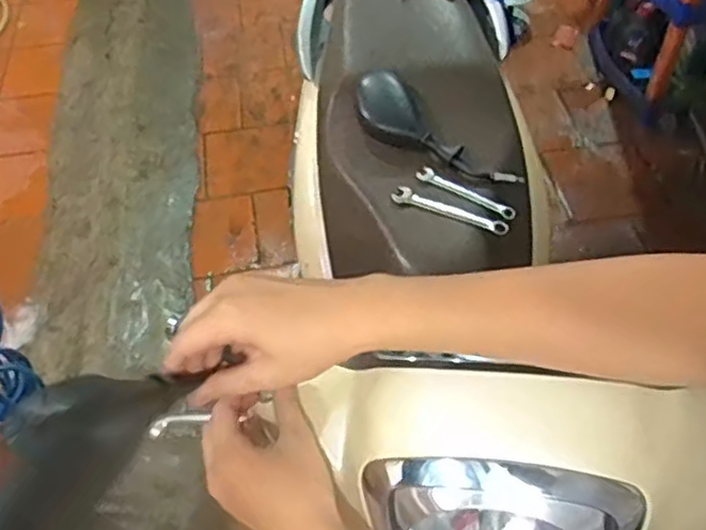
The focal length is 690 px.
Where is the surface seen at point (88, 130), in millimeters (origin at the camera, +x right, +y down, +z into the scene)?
(-861, -436, 2259)

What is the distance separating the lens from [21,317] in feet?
6.241

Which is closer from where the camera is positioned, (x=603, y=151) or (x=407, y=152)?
(x=407, y=152)

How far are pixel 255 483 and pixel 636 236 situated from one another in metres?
1.653

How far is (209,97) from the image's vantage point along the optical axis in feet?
7.993

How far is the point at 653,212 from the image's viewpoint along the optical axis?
1.868 meters

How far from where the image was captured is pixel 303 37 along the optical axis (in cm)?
128.4

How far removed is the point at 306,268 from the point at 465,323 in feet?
2.528

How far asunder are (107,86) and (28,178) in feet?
1.404

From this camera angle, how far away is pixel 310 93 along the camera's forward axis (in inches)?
48.89

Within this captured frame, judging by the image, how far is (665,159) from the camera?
6.521 ft

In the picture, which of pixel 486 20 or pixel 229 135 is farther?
pixel 229 135

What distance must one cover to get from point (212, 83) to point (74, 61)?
0.483 m

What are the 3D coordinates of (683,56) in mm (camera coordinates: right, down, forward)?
(952, -603, 2006)

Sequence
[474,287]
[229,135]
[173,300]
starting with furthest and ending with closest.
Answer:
[229,135] > [173,300] > [474,287]

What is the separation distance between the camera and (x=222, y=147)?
7.432ft

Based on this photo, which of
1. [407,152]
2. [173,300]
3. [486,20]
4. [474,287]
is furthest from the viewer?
[173,300]

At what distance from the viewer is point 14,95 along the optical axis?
260.9 cm

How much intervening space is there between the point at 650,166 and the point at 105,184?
1.594 m

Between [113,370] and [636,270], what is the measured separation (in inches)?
59.63

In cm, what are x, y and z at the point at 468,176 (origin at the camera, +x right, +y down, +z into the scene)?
(17.3, -13.2, 104.3)

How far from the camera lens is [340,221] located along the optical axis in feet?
3.550
